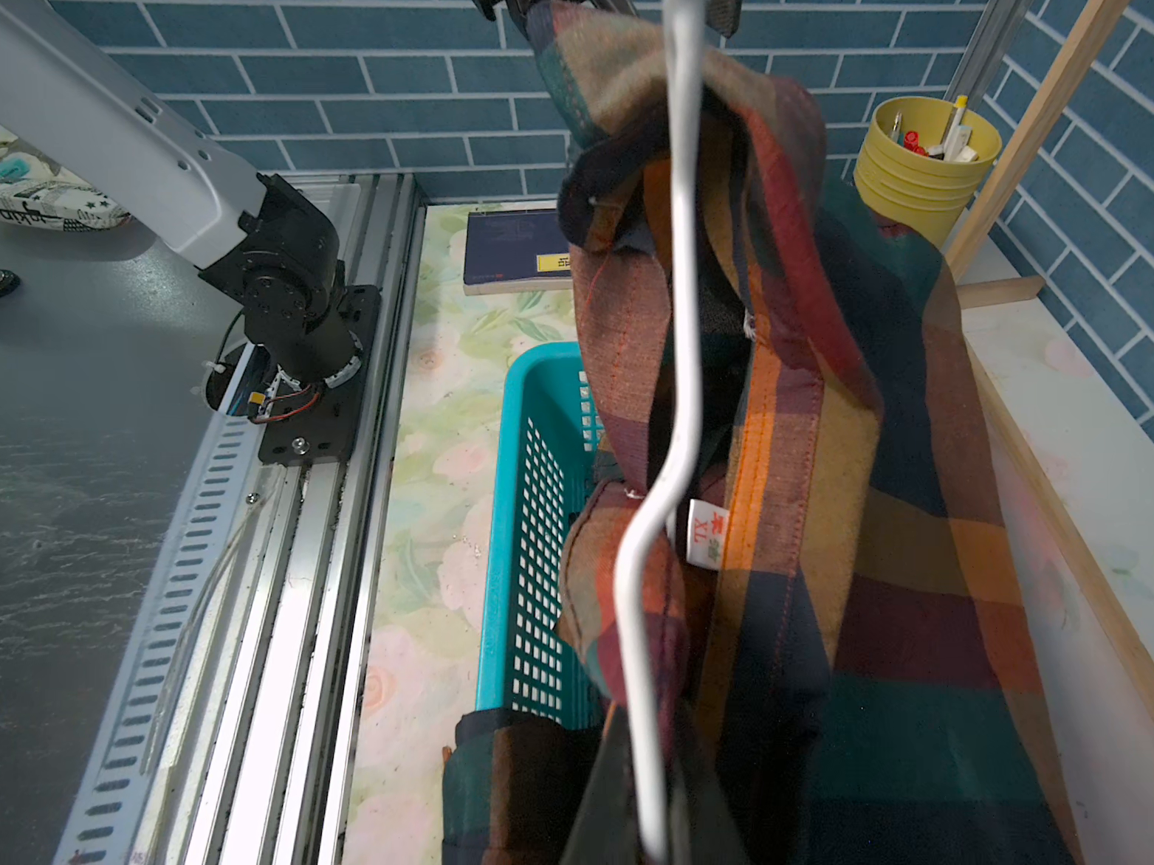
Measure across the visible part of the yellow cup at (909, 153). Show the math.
Real span ~ 10.6 cm
Edges: (869, 130), (974, 190)
Span in the image = sqrt((974 - 869)**2 + (190 - 130)**2) = 121 px
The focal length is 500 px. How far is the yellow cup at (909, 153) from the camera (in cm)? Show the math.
Depth = focal length * real span / span in the image = 500 * 10.6 / 121 = 43.8 cm
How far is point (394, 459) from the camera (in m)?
0.43
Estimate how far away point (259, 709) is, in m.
0.33
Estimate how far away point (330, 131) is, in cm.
59.1
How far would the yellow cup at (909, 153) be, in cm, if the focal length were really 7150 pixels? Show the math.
Depth = focal length * real span / span in the image = 7150 * 10.6 / 121 = 626.4 cm
